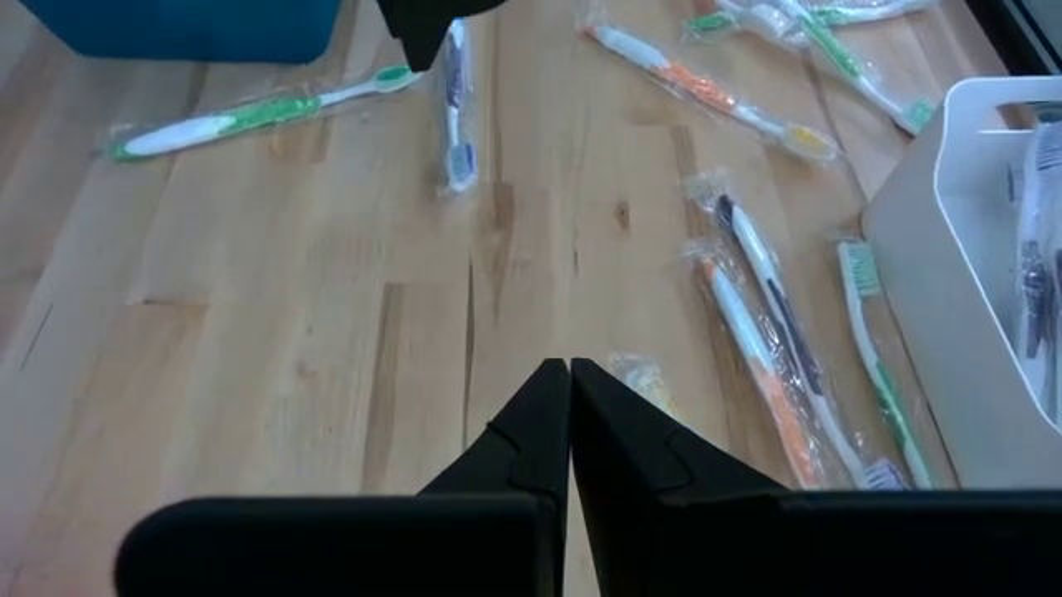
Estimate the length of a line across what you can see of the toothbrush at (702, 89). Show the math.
True size ≈ 18.1 cm
Endpoints: (586, 29), (834, 157)
Size in the image = √((834 − 586)² + (157 − 29)²) = 279 px
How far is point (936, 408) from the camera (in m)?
0.245
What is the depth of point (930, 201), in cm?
24.1
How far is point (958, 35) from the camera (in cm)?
37.8
